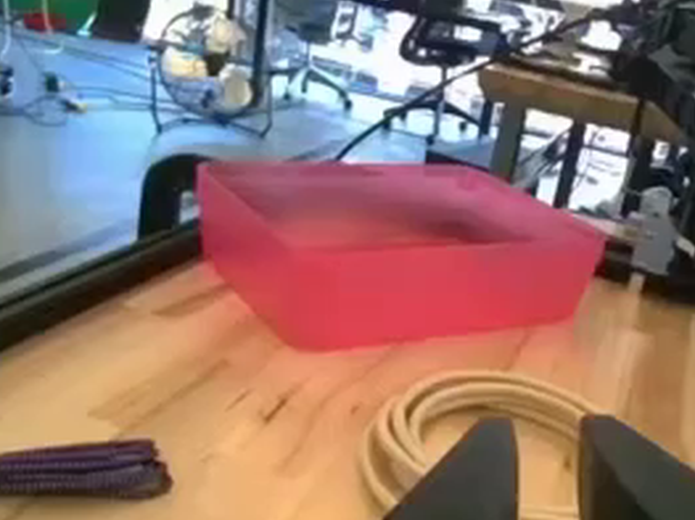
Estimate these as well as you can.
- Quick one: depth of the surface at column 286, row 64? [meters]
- That's 5.07m.
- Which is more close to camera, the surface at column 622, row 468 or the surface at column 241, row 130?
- Pretty sure it's the surface at column 622, row 468.
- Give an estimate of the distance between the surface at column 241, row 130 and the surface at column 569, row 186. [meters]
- Best guess: 2.05m.
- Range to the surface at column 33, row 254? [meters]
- That's 2.88m.
